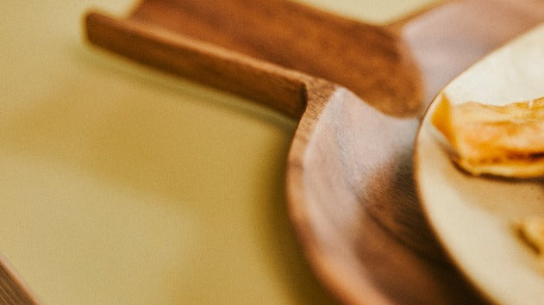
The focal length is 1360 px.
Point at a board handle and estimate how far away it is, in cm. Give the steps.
Location: (258, 44)
Edge pixels: (87, 13), (419, 78)
Apparent span = √((419 − 87)² + (78 − 13)²) = 338 px
True span ≈ 11.0 cm
Distance = focal length × true span ÷ apparent span = 1360 × 11.0 ÷ 338 = 44.3 cm
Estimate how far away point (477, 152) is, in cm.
36.4
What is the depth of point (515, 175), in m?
0.368
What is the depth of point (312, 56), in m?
0.438
